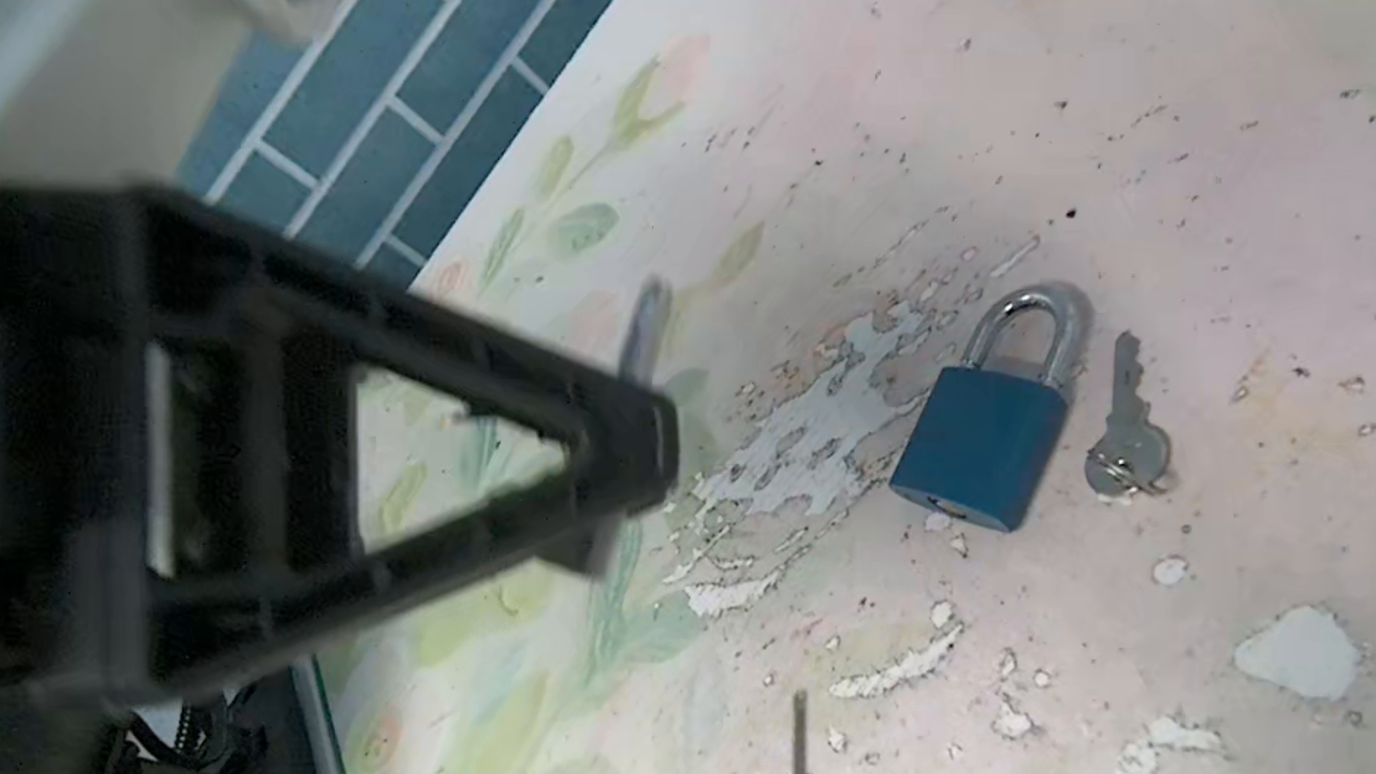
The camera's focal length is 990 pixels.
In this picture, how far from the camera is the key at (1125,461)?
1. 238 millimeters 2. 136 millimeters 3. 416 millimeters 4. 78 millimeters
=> 1. 238 millimeters
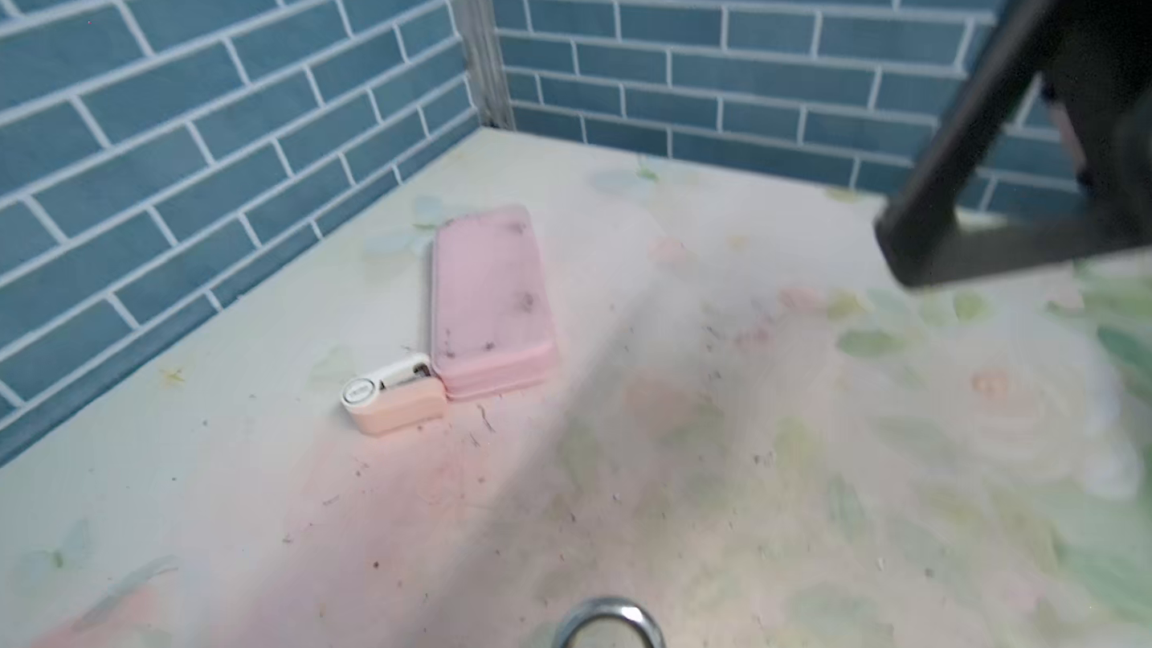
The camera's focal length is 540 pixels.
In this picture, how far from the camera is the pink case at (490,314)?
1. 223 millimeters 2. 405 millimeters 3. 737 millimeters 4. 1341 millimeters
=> 2. 405 millimeters
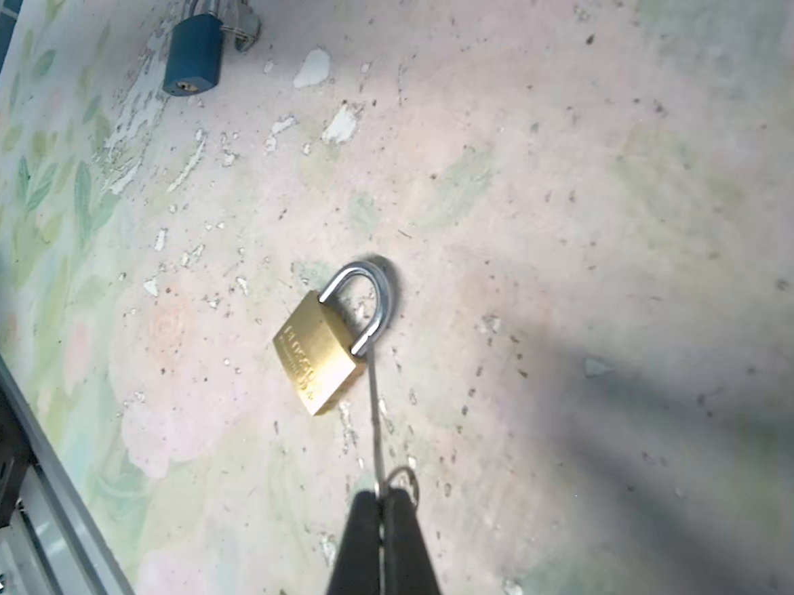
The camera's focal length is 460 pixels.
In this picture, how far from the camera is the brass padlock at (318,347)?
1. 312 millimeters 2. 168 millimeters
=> 2. 168 millimeters
